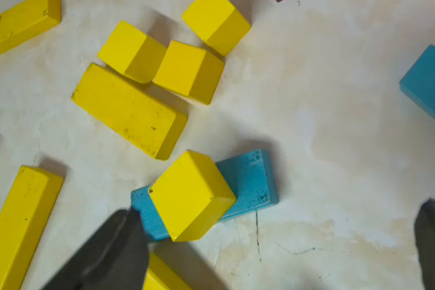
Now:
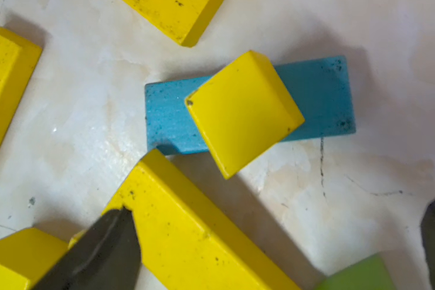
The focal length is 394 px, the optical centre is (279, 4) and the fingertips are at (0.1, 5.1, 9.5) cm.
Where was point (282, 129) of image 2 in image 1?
[220, 205]
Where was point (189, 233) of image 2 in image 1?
out of view
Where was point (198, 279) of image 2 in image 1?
out of view
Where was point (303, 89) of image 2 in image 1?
[235, 176]
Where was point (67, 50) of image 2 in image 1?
[81, 177]
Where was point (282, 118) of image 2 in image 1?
[208, 191]
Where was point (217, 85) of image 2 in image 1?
[167, 176]
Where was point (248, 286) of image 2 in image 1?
out of view
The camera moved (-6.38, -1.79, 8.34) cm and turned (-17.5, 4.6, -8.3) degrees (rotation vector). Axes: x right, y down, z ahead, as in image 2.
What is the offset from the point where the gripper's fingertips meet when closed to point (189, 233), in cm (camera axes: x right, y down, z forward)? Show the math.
In image 1: out of view, so can't triangulate
Depth ≈ 15.3 cm
Right of the camera ≈ -3.5 cm
Down from the camera ≈ 8.3 cm
From the fingertips = (right, down, depth) - fingertips = (-3.5, 8.3, 15.3) - (0.1, 5.1, 9.5) = (-3.6, 3.2, 5.8) cm
Between the fingers? no
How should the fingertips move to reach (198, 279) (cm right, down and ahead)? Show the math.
In image 1: out of view, so can't triangulate
Depth ≈ 15.2 cm
Right of the camera ≈ -3.1 cm
Down from the camera ≈ 9.9 cm
From the fingertips = (right, down, depth) - fingertips = (-3.1, 9.9, 15.2) - (0.1, 5.1, 9.5) = (-3.2, 4.8, 5.7) cm
Between the fingers? no
